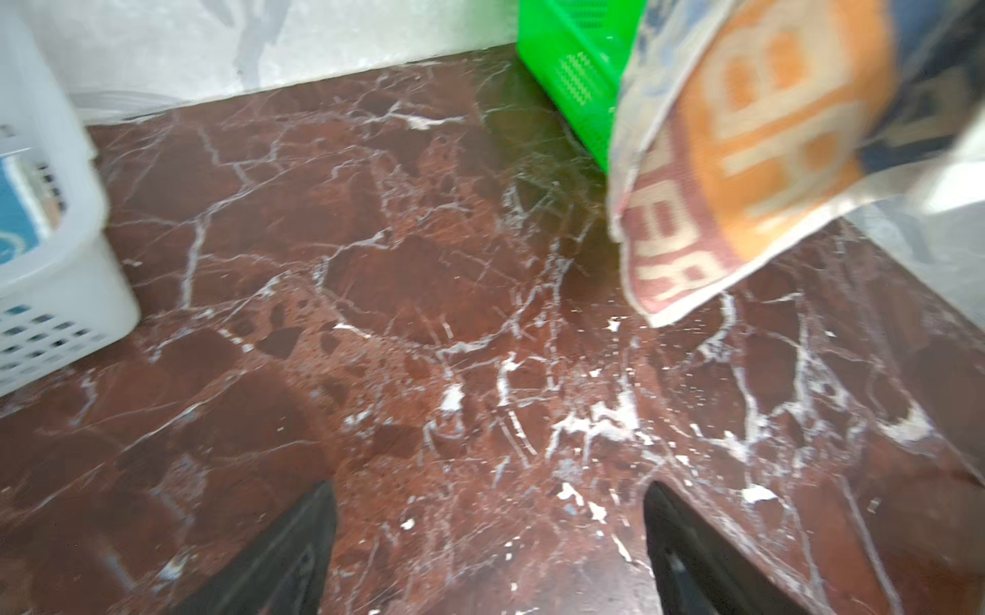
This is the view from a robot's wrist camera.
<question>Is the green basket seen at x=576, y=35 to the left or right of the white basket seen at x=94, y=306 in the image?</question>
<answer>right</answer>
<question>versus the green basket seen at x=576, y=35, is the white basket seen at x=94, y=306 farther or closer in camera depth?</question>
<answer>closer</answer>
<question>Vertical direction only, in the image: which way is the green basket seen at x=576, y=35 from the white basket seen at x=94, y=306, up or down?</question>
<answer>up</answer>
